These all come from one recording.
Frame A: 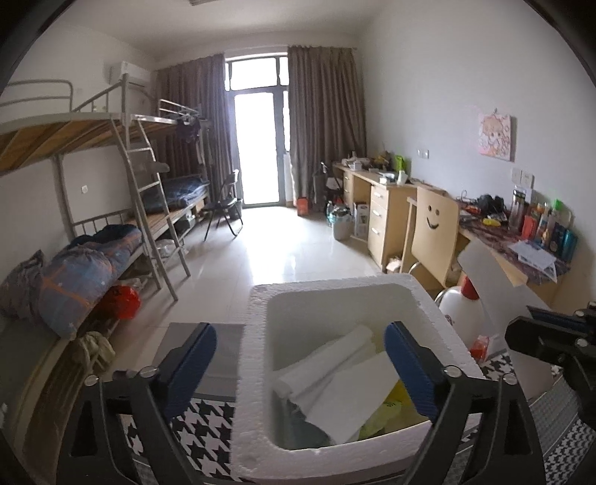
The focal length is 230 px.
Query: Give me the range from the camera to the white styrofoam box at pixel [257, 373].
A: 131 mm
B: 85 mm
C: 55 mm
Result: A
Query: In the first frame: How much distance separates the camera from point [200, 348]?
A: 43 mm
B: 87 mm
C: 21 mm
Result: B
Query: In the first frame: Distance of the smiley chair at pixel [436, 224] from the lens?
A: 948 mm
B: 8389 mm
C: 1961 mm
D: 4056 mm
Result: A
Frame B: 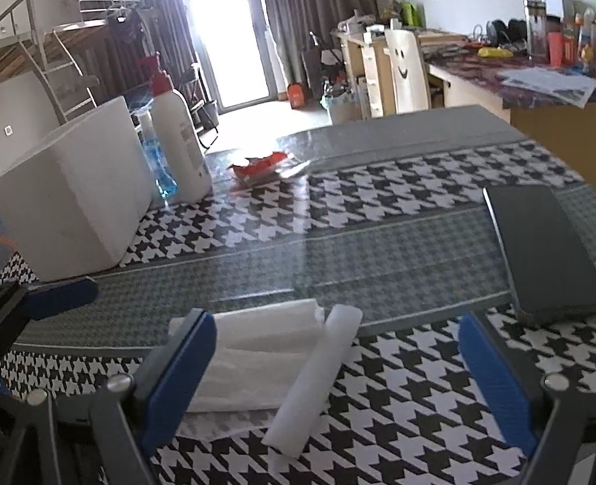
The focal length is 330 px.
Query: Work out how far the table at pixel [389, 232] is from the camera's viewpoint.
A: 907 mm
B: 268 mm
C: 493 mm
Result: B
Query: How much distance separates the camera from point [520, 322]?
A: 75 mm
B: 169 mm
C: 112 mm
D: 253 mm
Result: B
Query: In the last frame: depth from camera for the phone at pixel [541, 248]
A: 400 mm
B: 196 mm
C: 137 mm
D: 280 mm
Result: B
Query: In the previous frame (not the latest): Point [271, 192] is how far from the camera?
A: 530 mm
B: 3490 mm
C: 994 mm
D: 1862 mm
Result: B
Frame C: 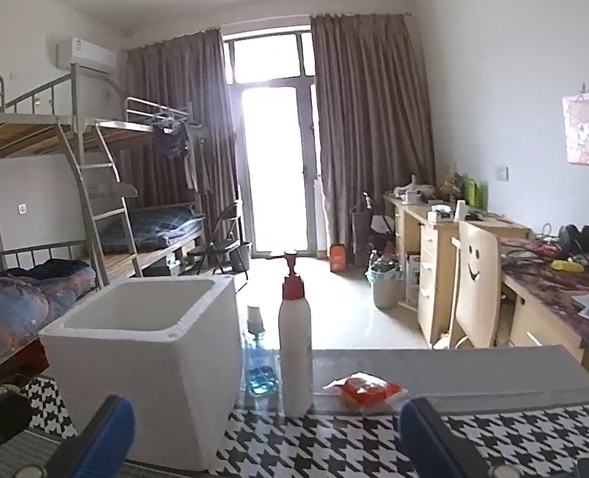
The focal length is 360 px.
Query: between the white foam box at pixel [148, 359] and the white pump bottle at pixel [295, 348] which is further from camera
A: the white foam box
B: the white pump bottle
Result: B
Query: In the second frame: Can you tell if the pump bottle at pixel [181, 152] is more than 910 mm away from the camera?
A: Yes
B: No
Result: B
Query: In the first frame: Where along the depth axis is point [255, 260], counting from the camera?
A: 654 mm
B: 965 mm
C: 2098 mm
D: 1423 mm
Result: C
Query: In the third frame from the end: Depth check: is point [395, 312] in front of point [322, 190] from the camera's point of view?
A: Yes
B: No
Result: A
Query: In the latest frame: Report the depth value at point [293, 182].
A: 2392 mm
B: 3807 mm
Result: B
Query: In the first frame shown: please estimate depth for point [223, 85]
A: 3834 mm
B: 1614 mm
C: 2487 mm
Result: C
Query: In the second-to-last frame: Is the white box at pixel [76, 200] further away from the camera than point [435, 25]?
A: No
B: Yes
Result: A
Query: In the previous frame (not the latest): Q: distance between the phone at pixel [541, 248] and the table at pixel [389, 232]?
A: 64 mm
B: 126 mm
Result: B
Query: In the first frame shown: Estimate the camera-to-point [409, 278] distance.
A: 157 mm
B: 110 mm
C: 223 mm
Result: C
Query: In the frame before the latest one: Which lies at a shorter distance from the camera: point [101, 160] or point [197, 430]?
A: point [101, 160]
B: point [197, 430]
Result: B
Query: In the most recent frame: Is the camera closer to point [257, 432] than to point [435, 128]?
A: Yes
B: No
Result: A
